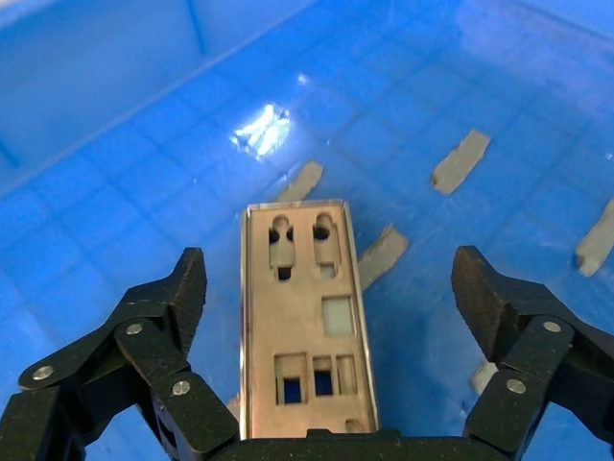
Give an estimate of the distance between point 61,248 and point 35,109. [mm] A rough figure will do. Spell it out. Seventy-three millimetres.
If you stretched a string from point 290,350 straight to the plate at 305,327, how long would it be? [mm] A rough figure will do. Spell it out. Eleven millimetres.
What distance separates point 290,350 from the camera? [mm] A rough figure will do. Spell it out. One hundred fifty-seven millimetres.
From where this photo was taken, how far away is the plate at 305,327? [mm] A rough figure will do. Spell it out. One hundred sixty-one millimetres.
What's the distance to point 450,183 from the camera position? [mm] A rough figure will do. Spell it out. Two hundred seventeen millimetres.
Given 500 millimetres, is point 549,116 nearer the camera than that? Write 1 for yes and 0 for no. 1
please estimate depth for point 35,109
[mm] A rough figure will do. Spell it out. Two hundred twelve millimetres.
distance camera point 341,338
[mm] A rough figure will do. Spell it out. One hundred fifty-eight millimetres.
